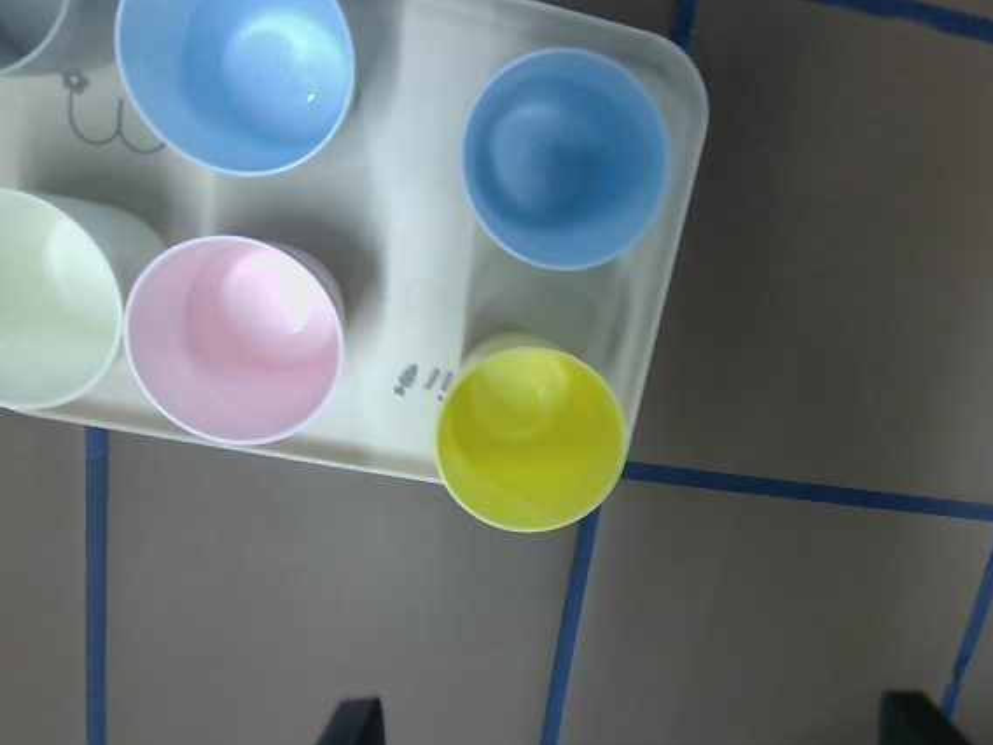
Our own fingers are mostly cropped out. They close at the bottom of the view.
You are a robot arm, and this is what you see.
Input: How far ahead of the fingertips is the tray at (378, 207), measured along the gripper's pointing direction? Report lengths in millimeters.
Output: 220 mm
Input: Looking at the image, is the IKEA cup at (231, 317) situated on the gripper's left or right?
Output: left
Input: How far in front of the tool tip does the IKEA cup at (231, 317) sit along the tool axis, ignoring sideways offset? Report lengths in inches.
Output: 8.5 in
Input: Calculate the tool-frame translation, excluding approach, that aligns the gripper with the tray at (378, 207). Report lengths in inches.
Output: left 3.8 in, up 5.1 in
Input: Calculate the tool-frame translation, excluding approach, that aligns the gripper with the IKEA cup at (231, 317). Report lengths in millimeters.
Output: left 165 mm, up 80 mm
